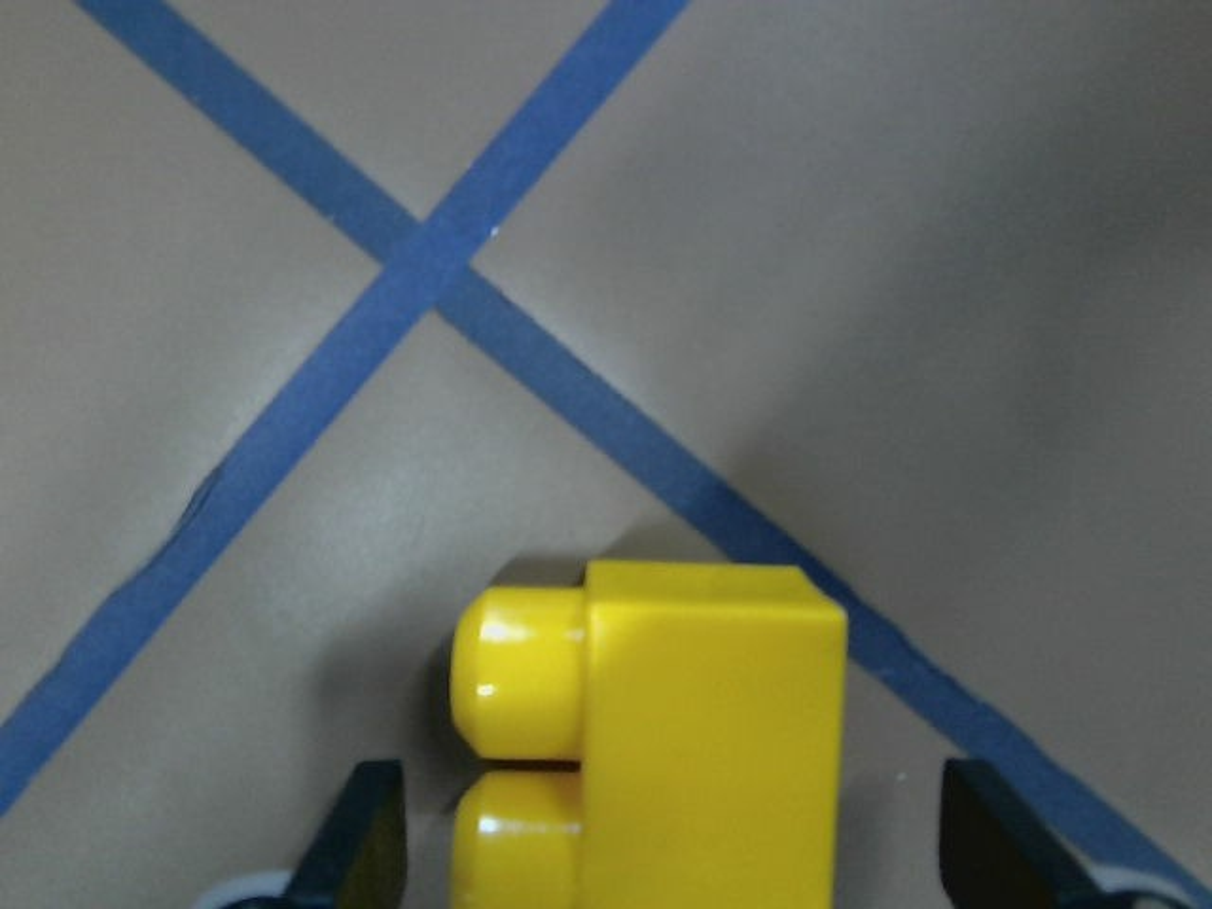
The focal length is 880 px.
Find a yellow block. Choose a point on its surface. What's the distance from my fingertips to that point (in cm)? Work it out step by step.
Where the fingertips would meet: at (679, 773), depth: about 16.0 cm
Yellow block: at (682, 739), depth: about 13.0 cm
Ahead = object depth - fingertip depth = 13.0 - 16.0 = -3.0 cm
Right of the fingertips: about -0.2 cm
Down from the fingertips: about -1.6 cm
Distance = sqrt(ahead^2 + right^2 + down^2) = sqrt((-3.0)^2 + (-0.2)^2 + (-1.6)^2) = 3.4 cm
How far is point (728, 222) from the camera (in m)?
0.157
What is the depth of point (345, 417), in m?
0.157
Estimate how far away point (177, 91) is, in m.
0.152
